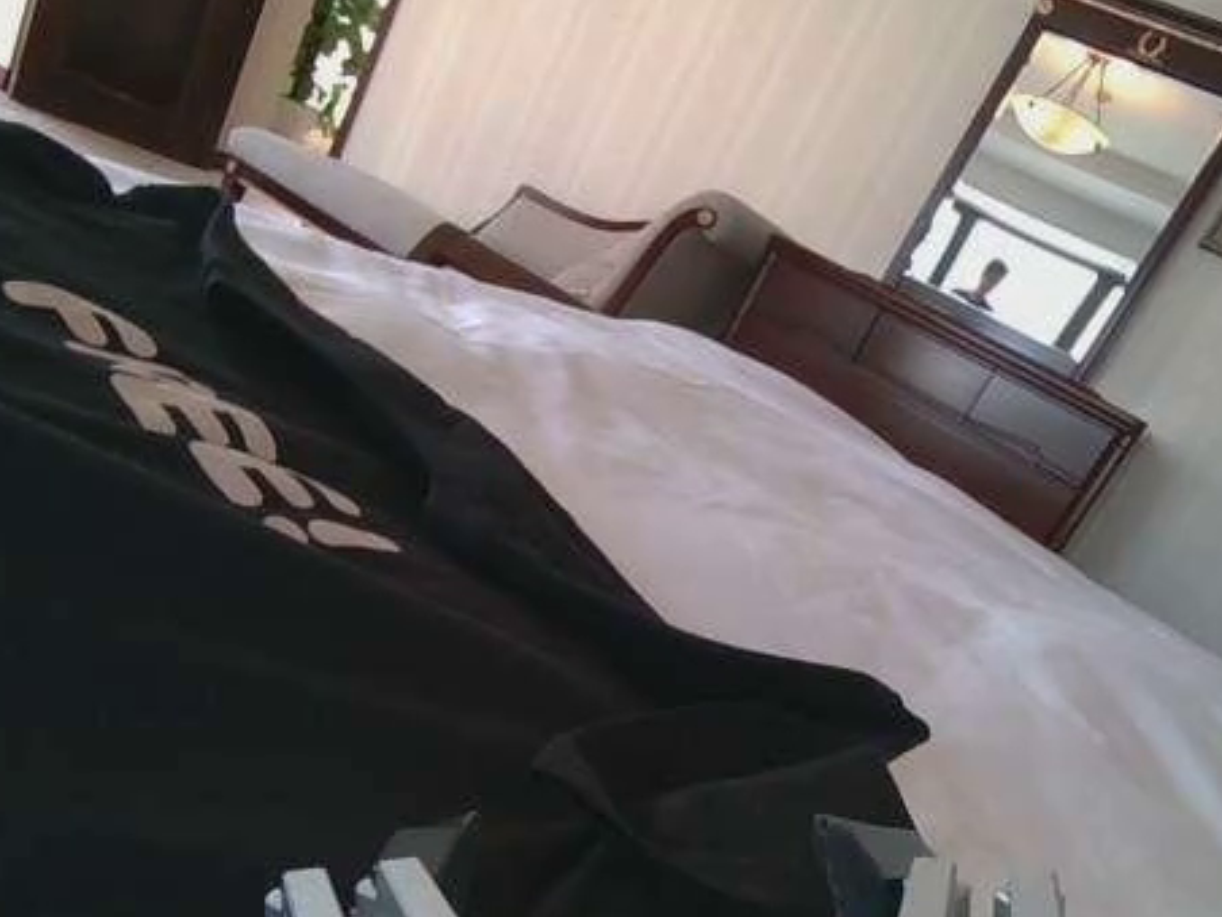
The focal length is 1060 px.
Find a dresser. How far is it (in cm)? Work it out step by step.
Position in the image: (1023, 436)
Opposite edges: (752, 287), (1104, 488)
Size in the image = √((1104 - 752)² + (488 - 287)²) = 405 px
Physical size ≈ 113.5 cm
Distance = focal length · physical size / size in the image = 1060 · 113.5 / 405 = 297.1 cm
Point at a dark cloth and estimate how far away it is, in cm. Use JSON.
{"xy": [152, 604], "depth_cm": 24.0}
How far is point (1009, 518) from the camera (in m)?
2.852
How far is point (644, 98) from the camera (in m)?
3.756
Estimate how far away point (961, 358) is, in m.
2.875
